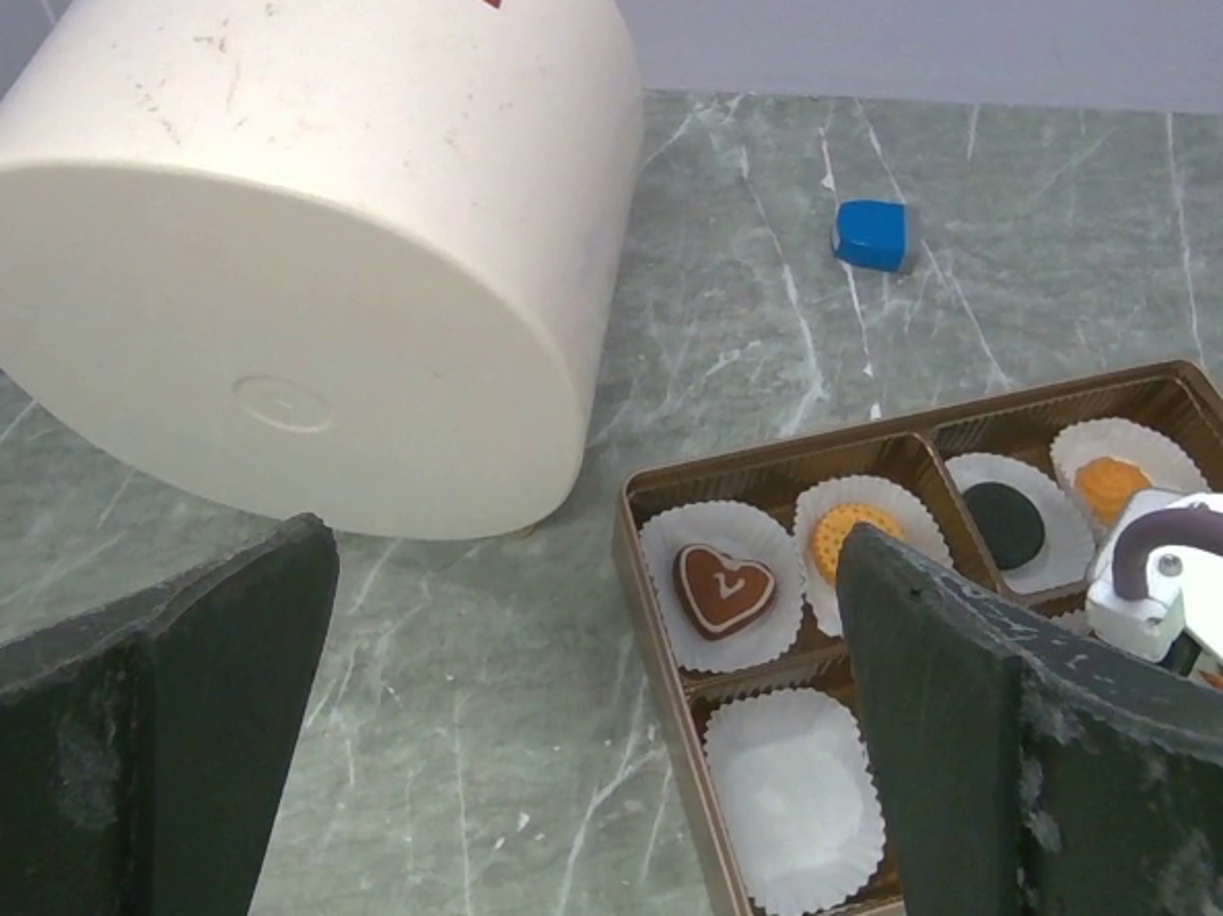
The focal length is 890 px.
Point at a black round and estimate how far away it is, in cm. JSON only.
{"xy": [1005, 515], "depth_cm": 45.9}
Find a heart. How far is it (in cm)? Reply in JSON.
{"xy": [727, 585], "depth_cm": 42.9}
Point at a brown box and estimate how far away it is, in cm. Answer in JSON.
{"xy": [1164, 396], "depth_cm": 47.4}
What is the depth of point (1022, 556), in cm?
45.0
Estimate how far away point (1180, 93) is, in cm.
65.9
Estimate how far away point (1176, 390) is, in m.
0.467
